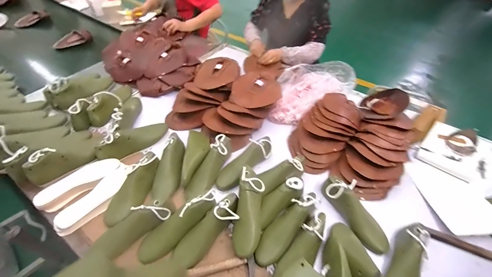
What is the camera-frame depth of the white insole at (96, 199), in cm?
72.9
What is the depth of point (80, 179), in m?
0.756
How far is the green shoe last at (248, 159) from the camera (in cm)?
82.3
